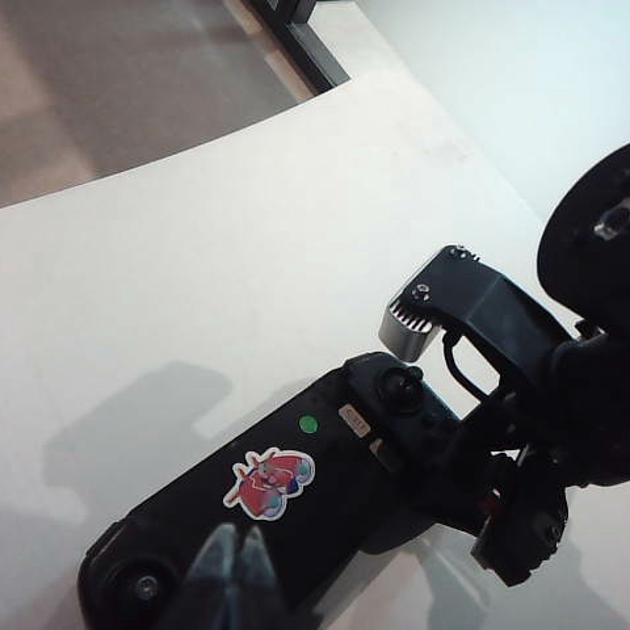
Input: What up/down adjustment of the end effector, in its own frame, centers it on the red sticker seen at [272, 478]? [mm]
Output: Down by 134 mm.
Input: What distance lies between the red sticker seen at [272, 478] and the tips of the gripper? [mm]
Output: About 205 mm.
